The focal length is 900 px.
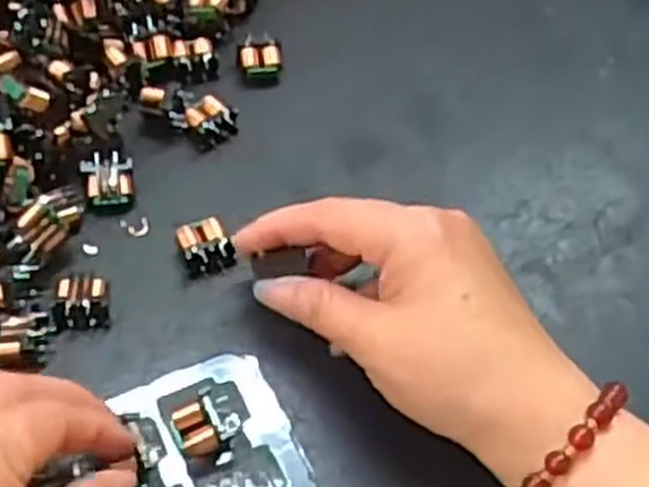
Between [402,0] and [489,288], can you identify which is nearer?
[489,288]

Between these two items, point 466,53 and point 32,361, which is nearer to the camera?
point 32,361

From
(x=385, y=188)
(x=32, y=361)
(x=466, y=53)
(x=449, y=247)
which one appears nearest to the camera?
(x=449, y=247)

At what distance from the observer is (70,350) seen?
347mm

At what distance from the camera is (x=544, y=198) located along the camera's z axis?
41.4 centimetres

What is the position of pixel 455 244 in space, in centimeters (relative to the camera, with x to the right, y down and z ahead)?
(4.4, 0.0, 30.0)

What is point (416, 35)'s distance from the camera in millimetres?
474

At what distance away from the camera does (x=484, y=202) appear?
40.9cm

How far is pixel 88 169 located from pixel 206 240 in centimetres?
6.2

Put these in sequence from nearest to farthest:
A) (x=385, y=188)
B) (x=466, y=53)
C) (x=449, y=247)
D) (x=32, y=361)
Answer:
(x=449, y=247) < (x=32, y=361) < (x=385, y=188) < (x=466, y=53)

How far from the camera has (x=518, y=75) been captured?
463mm

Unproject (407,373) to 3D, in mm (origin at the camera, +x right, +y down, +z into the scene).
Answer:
(28, 43, 301)

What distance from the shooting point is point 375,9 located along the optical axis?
48.3 centimetres

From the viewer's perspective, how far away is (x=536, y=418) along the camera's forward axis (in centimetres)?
28.5

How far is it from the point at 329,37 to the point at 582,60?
0.438 ft

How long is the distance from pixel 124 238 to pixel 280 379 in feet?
0.31

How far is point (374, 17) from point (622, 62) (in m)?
0.13

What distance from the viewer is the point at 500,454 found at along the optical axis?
0.29m

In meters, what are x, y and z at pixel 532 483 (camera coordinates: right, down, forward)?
(0.065, 0.075, 0.282)

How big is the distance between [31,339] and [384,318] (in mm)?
135

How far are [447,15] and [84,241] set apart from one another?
0.23 m

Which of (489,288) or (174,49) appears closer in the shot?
(489,288)

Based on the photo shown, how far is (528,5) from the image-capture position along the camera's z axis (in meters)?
0.49
